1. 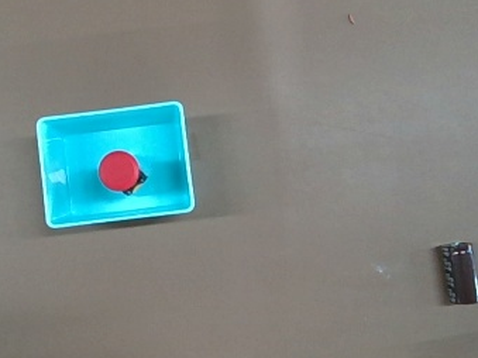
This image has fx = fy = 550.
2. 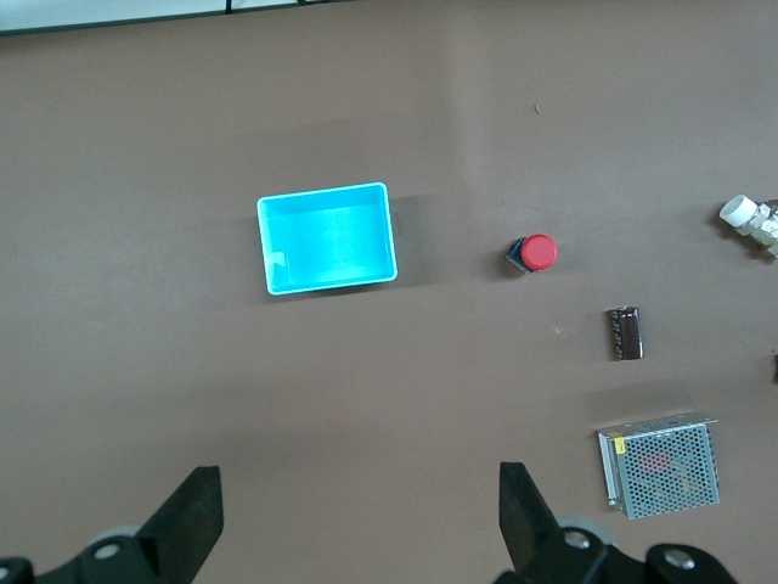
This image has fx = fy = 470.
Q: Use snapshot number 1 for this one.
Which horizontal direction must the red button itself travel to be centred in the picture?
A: Right.
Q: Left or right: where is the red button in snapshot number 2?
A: Right.
